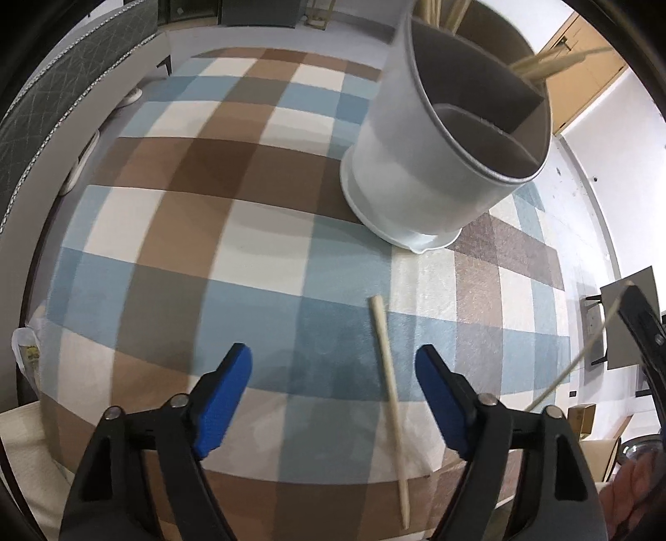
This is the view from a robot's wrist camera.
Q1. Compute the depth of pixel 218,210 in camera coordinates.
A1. 172 millimeters

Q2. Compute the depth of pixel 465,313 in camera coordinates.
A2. 198 millimeters

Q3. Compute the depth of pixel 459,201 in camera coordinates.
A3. 126 millimeters

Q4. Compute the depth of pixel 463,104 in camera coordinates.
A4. 118 millimeters

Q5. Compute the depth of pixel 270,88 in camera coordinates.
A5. 227 millimeters

